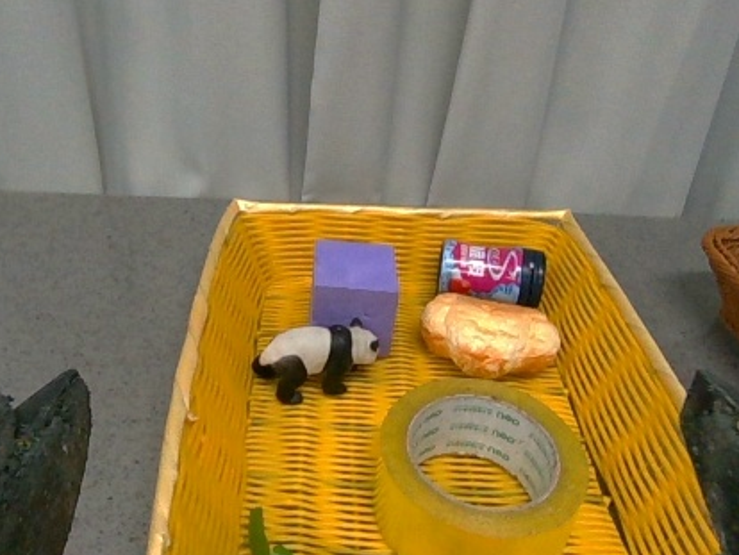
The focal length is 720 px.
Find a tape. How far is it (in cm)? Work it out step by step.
Location: (470, 548)
Opposite edges: (376, 478), (583, 496)
Span in the image = √((583 - 376)² + (496 - 478)²) = 208 px
Actual span ≈ 10.6 cm
Distance from the camera = focal length × actual span / span in the image = 720 × 10.6 / 208 = 36.7 cm
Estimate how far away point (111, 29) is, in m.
0.64
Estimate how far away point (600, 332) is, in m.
0.49
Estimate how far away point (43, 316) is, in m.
0.55
